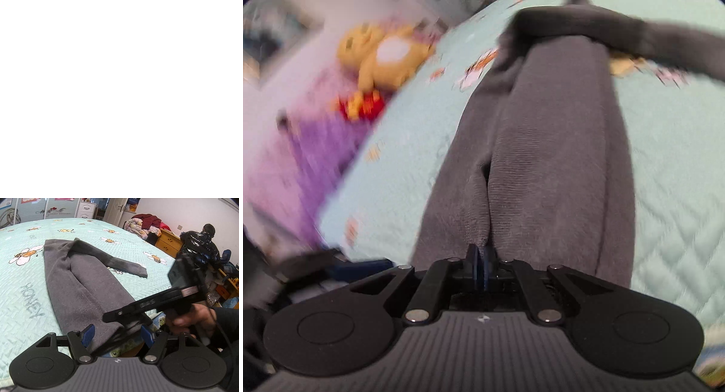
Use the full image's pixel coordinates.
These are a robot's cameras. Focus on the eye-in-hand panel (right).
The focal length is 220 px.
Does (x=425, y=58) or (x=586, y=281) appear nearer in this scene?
(x=586, y=281)

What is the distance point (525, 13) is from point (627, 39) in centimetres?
12.4

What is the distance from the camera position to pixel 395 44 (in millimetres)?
1079

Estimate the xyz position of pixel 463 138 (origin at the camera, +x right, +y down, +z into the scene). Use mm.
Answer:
(-25, -66, 243)

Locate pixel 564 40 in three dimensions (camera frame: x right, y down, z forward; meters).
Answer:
(0.091, -0.183, 0.204)

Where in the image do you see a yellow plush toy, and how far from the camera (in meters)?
(385,57), 1.055 meters

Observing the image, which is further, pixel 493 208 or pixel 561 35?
pixel 561 35

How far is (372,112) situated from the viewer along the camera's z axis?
1037 mm

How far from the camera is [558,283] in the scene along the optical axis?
3.10 inches

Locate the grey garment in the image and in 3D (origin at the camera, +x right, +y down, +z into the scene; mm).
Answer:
(547, 169), at (41, -20, 145)

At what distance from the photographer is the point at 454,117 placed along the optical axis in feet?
1.24

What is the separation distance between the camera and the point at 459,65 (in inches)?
23.18

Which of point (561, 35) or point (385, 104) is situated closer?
point (561, 35)

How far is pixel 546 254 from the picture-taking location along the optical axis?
0.371ft

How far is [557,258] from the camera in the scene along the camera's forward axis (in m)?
0.11

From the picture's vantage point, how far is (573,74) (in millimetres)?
173

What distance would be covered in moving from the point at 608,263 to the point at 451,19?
9.182ft

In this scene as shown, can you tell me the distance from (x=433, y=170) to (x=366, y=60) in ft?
4.10

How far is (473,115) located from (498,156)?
0.10 metres
